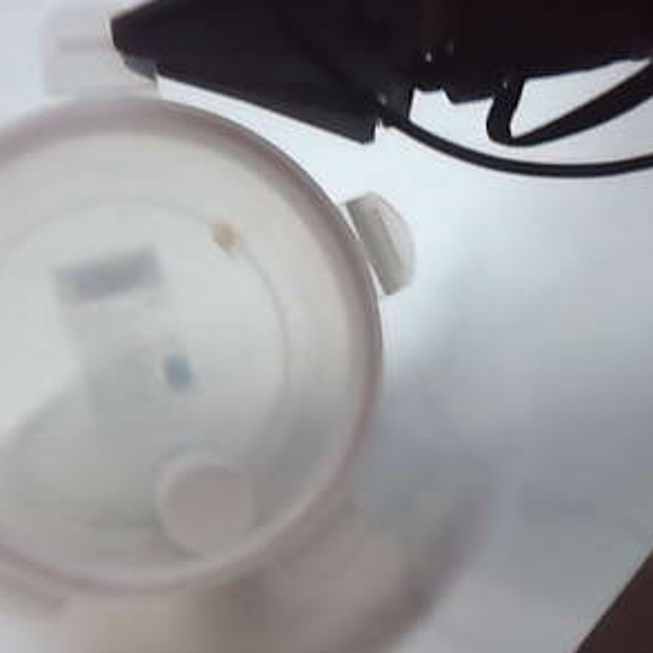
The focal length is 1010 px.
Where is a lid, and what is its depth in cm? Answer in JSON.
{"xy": [125, 338], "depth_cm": 35.0}
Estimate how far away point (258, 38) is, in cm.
31.0
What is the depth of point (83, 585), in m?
0.306
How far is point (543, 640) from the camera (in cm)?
39.4
